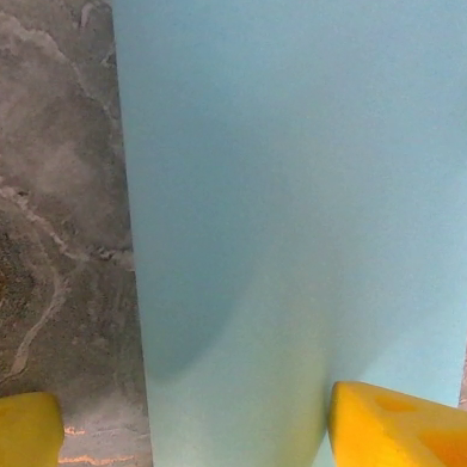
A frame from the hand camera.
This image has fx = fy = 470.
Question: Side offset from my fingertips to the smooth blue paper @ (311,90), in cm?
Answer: right: 2.2

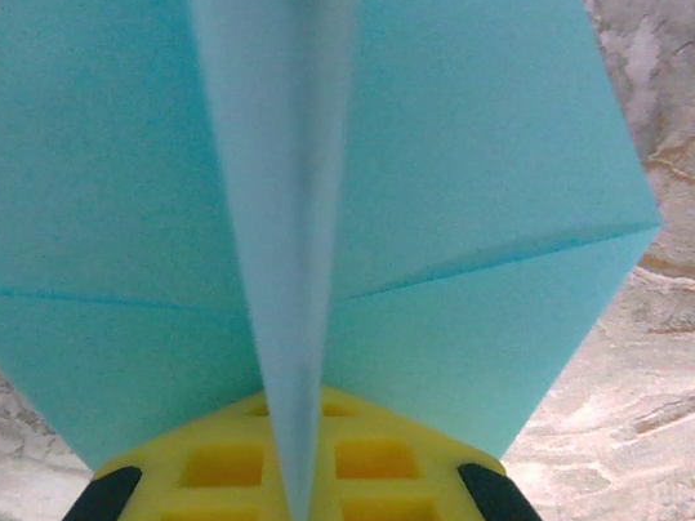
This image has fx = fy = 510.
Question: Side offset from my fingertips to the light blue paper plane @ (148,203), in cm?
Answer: left: 1.8

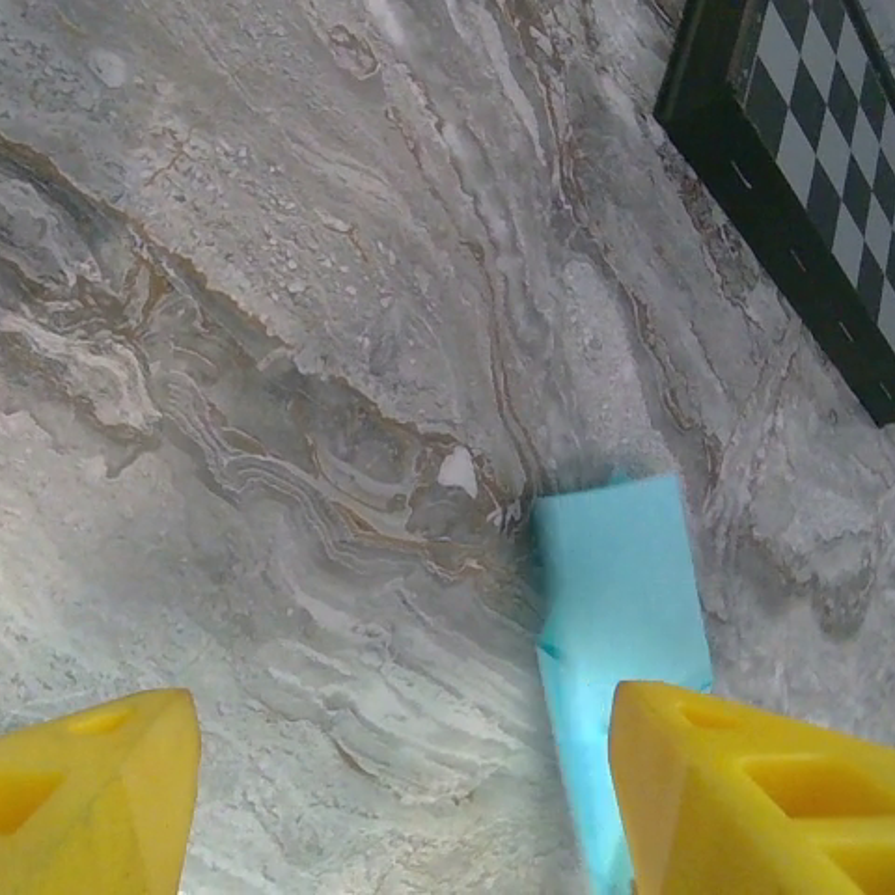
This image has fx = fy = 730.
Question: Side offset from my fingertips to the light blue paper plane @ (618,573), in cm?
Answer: right: 9.5

